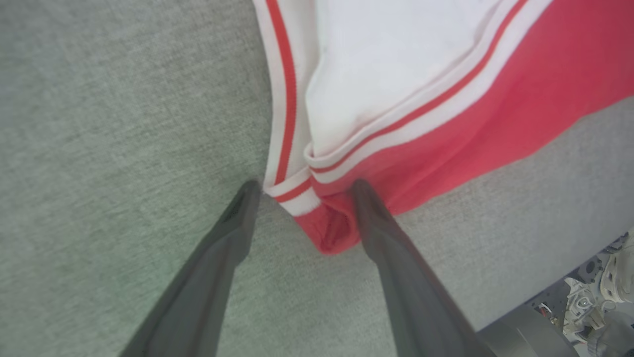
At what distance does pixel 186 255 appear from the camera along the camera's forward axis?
0.096 meters

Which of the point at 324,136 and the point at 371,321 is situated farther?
the point at 371,321

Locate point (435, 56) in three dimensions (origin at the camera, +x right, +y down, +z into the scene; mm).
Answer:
(46, -44, 93)

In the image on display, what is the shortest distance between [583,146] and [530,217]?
5.0 centimetres

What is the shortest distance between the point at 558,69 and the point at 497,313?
5.82 inches

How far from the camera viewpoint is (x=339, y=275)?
11.5cm

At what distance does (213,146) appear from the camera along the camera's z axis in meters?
0.089

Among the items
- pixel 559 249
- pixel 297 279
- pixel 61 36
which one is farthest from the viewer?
pixel 559 249

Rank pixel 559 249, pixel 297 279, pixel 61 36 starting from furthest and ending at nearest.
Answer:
pixel 559 249, pixel 297 279, pixel 61 36

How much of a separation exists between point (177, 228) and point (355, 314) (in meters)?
0.096

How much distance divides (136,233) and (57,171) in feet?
0.113

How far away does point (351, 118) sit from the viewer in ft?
0.300

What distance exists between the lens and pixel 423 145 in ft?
0.323

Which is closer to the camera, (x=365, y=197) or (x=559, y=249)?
(x=365, y=197)

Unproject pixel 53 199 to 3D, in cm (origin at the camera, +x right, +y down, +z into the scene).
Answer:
(-9.6, 1.0, 8.3)

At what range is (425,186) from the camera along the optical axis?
0.363 ft

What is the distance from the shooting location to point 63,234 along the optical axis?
0.086 metres

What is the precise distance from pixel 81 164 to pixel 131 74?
0.121 ft

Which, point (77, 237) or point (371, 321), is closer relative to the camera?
point (77, 237)

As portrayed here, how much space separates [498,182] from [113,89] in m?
0.173

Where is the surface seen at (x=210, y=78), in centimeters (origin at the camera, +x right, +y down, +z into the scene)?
(-3.8, -3.3, 8.4)

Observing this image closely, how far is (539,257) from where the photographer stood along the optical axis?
5.82 inches

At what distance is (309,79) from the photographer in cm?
8.8
